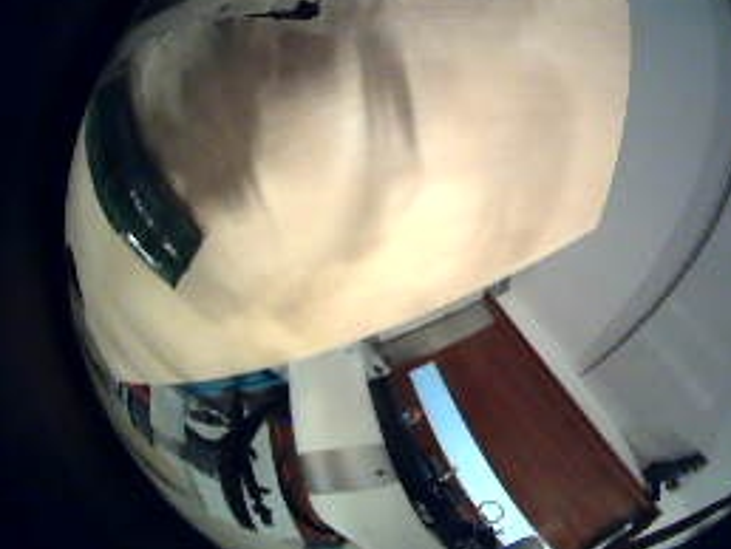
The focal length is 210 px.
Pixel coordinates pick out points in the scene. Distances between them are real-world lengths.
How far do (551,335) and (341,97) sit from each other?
4.891 ft

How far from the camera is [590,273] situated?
20.75 inches

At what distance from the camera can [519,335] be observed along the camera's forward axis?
1142mm

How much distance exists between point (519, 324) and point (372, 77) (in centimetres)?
152.0

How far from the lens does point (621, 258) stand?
0.358 m

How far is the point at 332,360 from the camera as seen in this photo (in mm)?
244

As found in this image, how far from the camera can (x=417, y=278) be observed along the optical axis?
0.508ft

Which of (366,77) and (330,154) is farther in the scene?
(330,154)

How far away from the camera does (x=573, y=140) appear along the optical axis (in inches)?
3.21

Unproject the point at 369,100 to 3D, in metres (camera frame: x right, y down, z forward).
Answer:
(-0.004, -0.074, 0.076)

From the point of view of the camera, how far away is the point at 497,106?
0.074 meters

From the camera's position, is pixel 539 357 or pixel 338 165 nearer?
pixel 338 165

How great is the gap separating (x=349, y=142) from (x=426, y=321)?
155.5cm

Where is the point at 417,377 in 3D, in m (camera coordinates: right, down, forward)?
(0.299, 0.691, 1.342)

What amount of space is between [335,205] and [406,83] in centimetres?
6.8

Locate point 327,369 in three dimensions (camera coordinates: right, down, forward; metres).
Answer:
(-0.046, 0.102, 0.236)

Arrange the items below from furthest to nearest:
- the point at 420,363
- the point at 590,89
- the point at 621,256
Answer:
the point at 420,363 > the point at 621,256 > the point at 590,89

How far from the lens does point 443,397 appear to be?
1.179m

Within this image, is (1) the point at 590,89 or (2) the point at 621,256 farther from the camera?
(2) the point at 621,256

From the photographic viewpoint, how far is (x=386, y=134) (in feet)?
0.284

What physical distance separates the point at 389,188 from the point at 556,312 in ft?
4.140

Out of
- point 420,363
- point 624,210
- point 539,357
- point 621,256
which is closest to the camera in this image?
point 624,210

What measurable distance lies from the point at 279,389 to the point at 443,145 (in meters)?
0.434
